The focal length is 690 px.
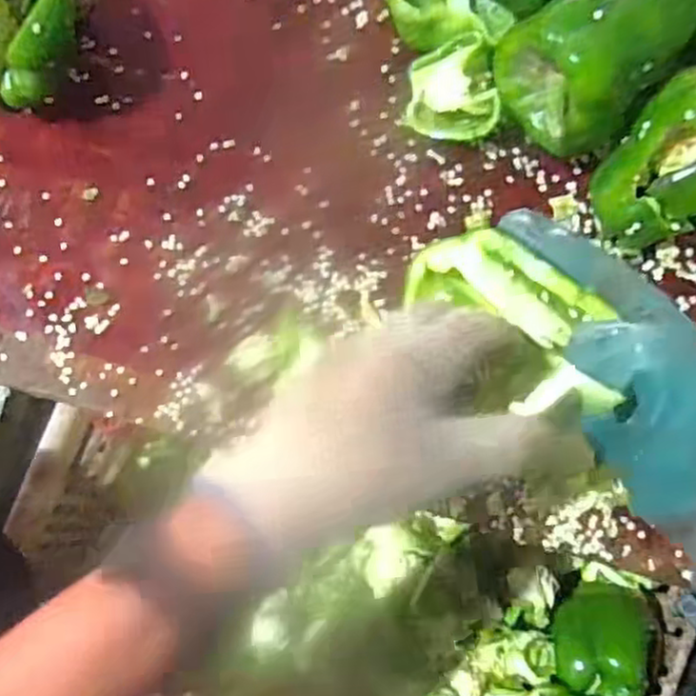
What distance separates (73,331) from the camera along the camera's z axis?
411mm

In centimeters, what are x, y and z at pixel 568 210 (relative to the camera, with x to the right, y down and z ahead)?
(12.5, -7.6, 45.4)

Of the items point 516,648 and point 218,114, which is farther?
point 516,648

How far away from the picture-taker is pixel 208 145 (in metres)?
0.448

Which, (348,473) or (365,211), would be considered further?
(365,211)

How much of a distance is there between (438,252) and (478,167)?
124mm

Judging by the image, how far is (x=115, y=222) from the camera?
0.432m

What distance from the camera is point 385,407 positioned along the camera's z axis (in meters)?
0.291

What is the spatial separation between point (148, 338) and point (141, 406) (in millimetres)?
42

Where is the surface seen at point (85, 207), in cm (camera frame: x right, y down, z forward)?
(-16.7, -8.7, 43.2)

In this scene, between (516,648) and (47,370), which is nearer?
(47,370)

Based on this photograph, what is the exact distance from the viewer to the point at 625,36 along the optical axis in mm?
411

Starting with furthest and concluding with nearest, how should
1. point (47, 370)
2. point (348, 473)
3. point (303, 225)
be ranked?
point (303, 225), point (47, 370), point (348, 473)

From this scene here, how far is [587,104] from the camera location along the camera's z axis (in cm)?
41.2

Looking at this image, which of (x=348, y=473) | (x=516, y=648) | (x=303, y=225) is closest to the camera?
(x=348, y=473)

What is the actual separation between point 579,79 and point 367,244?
133 millimetres

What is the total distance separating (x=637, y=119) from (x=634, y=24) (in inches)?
1.82

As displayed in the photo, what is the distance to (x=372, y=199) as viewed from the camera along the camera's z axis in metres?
0.446

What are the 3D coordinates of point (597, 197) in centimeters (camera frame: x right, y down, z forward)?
(13.9, -8.2, 44.7)

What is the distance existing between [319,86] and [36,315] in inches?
8.88

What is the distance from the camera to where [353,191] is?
44.7cm

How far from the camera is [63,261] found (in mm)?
421
